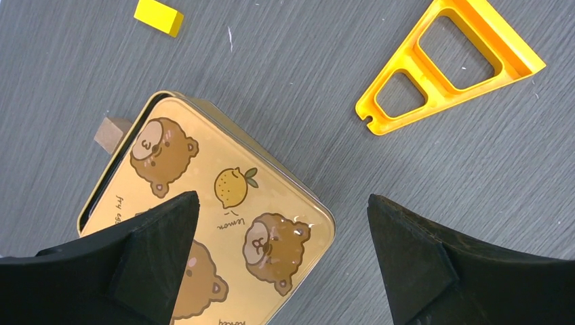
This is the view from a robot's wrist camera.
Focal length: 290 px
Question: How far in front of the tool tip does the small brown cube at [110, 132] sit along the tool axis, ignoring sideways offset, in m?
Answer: 0.143

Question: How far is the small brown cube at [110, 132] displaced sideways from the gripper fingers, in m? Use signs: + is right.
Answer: -0.184

